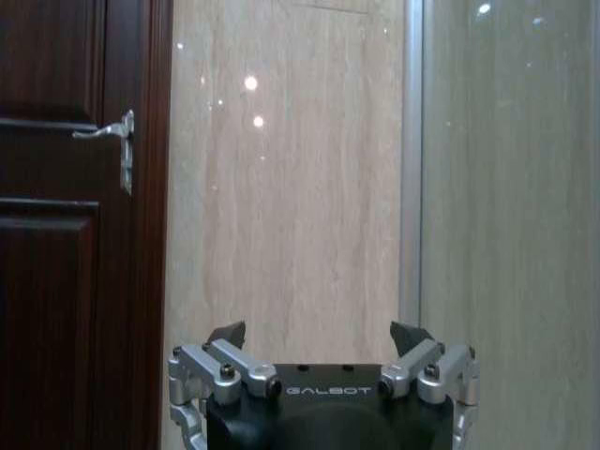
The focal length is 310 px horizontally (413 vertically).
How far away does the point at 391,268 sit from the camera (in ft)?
2.194

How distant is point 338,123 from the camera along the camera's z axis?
0.667 m

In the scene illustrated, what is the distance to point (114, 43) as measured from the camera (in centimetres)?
71.4

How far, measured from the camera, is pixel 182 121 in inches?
24.87

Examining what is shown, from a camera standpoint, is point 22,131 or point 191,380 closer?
point 191,380

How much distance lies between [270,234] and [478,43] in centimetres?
58.1

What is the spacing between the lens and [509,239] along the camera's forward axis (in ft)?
2.292

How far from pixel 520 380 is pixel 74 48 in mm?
1196

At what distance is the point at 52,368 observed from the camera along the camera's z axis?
0.685 metres

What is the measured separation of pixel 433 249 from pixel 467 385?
0.544 meters

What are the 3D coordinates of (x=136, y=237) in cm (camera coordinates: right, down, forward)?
(-33.5, 1.4, 60.1)

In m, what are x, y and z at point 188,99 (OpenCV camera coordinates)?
(-0.242, -0.203, 0.634)

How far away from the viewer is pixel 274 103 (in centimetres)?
65.3

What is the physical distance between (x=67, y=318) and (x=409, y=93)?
2.842 ft

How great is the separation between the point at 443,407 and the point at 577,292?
836 millimetres

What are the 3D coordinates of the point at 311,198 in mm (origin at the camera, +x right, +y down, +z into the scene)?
(18, -49, 656)

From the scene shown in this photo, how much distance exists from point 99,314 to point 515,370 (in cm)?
97.1

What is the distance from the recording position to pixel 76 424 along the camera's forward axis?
0.687 meters

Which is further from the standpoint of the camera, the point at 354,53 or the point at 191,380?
the point at 354,53

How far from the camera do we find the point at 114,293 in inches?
27.61
